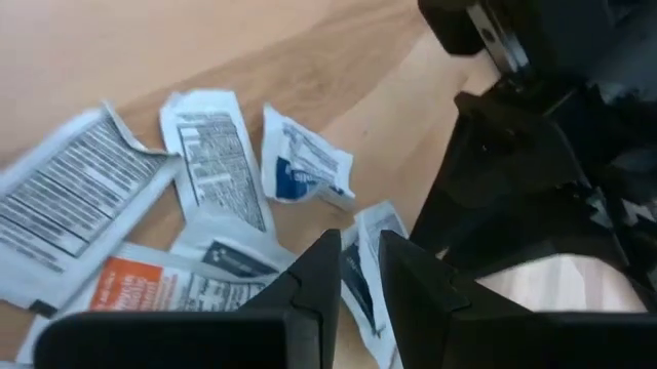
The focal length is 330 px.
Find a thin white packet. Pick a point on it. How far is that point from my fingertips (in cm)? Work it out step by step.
Where the fingertips would meet: at (360, 242), depth ≈ 10.9 cm
Thin white packet: at (201, 121), depth ≈ 11.6 cm
Ahead = object depth - fingertip depth = 11.6 - 10.9 = 0.7 cm
Right of the fingertips ≈ -5.5 cm
Down from the fingertips ≈ -4.1 cm
Distance = sqrt(ahead^2 + right^2 + down^2) = sqrt(0.7^2 + (-5.5)^2 + (-4.1)^2) = 6.9 cm
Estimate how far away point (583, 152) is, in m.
0.12
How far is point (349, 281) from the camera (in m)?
0.13
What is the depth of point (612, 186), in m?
0.13
